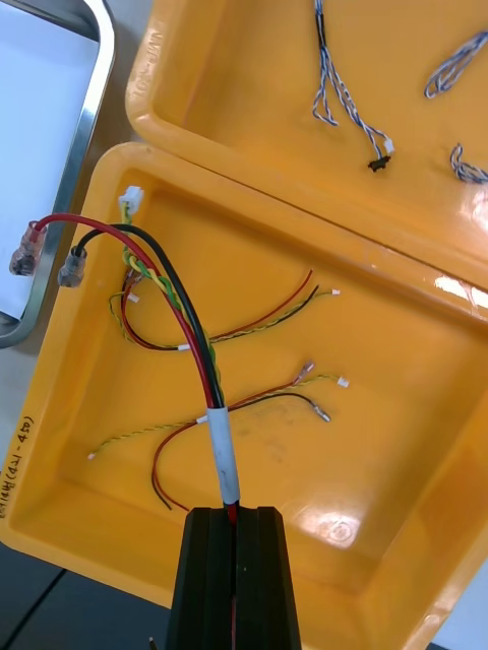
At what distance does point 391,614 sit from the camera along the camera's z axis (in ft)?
1.065

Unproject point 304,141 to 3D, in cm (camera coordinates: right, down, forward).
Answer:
(4.9, -13.0, 28.4)

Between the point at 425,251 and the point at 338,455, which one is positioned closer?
the point at 425,251

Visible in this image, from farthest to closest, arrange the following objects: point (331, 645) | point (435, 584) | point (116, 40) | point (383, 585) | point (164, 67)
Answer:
point (383, 585) → point (331, 645) → point (435, 584) → point (116, 40) → point (164, 67)

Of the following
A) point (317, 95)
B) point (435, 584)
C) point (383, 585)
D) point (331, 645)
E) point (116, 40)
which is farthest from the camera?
point (383, 585)

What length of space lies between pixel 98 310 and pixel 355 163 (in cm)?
21.6

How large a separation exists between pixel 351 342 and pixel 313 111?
17.0 centimetres

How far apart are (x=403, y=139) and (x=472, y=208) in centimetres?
7.1

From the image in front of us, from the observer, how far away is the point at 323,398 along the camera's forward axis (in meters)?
0.328

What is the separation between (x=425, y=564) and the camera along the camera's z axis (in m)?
0.311

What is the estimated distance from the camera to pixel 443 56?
26.5 cm

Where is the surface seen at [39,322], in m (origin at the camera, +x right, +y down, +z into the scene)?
(-0.160, -0.002, 0.327)

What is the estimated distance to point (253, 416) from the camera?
334 millimetres

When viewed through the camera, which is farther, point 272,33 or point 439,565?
point 439,565

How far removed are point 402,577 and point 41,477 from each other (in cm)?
30.9

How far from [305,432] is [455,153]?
0.781 ft

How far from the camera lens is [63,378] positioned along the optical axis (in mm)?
281

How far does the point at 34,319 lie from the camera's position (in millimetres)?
298

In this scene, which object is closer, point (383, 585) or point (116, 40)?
point (116, 40)

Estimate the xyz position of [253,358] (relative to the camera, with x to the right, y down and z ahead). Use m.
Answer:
(0.015, 0.027, 0.323)

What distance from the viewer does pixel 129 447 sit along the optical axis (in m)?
0.348

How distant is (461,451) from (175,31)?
0.358 metres

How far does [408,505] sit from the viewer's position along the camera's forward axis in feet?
1.138
